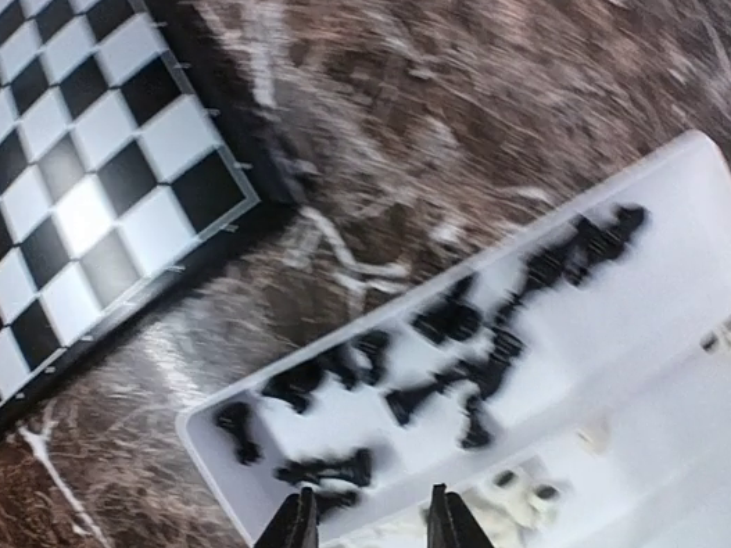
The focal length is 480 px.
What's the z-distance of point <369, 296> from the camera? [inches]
The depth is 8.4 inches.
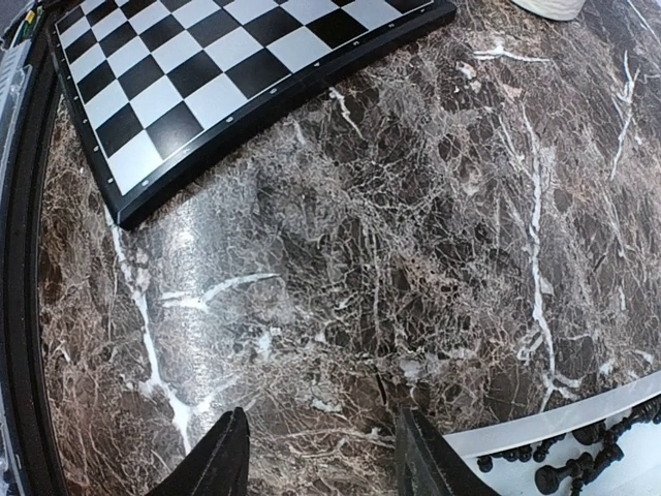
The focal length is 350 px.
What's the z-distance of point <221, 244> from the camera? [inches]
The depth is 7.8 inches.
